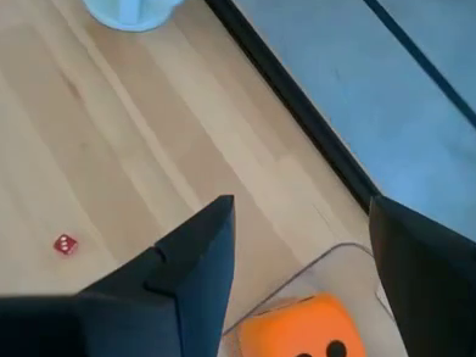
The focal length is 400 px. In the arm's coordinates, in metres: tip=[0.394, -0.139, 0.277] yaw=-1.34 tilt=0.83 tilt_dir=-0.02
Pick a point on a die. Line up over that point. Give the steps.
Die: at (297, 340)
Where the gripper would land: (196, 293)
Gap right in the image ≈ 0.070 m
Gap up in the image ≈ -0.037 m
Image right, in the arm's axes = (cos(yaw), sin(yaw)) = (cos(-1.34), sin(-1.34)) = (0.229, -0.973)
Image up, in the arm's axes = (-sin(yaw), cos(yaw)) = (0.973, 0.229)
Move = gap right × image right + gap up × image up = 0.070 × (0.229, -0.973) + (-0.037) × (0.973, 0.229) = (-0.020, -0.077) m
New position = tip + move = (0.394, -0.139) + (-0.020, -0.077) = (0.374, -0.216) m
Length of the move = √((-0.020)² + (-0.077)²) = 0.080 m
Lined up before the move (within 0.02 m)? 0.080 ≥ 0.02, so no
